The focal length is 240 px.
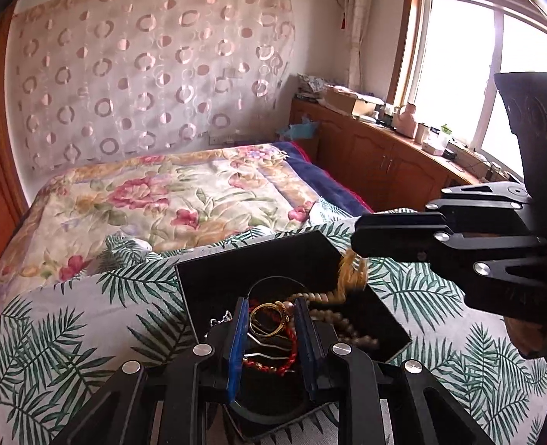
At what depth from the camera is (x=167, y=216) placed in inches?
29.07

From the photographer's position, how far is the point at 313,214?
2.667 feet

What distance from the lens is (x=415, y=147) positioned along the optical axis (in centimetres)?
115.5

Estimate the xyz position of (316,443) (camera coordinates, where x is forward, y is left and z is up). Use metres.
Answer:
(0.110, -0.031, -0.153)

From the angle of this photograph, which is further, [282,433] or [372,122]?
[372,122]

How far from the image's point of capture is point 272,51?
1608mm

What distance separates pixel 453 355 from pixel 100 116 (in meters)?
2.09

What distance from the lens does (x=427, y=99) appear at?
54.65 inches

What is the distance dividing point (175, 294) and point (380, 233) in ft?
0.59

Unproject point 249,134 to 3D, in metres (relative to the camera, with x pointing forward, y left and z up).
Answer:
(1.986, 0.206, 0.780)

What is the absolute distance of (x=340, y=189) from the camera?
103.4 centimetres

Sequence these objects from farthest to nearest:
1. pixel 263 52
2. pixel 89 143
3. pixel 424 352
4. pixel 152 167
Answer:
pixel 263 52, pixel 89 143, pixel 152 167, pixel 424 352

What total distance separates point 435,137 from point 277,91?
1336mm

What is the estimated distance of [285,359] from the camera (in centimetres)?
15.1

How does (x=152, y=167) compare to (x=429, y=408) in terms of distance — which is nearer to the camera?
(x=429, y=408)

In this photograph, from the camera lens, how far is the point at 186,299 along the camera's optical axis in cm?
16.6

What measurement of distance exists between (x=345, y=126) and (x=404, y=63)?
2.693 feet

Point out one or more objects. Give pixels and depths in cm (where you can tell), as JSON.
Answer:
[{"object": "red cord bracelet", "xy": [290, 349]}, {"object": "beads", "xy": [351, 272]}, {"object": "floral quilt", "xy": [180, 198], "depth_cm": 84.3}, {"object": "palm-leaf cloth", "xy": [79, 330], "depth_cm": 14.6}, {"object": "black tray", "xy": [226, 275], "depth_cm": 18.3}, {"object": "gold ring", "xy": [268, 320]}]
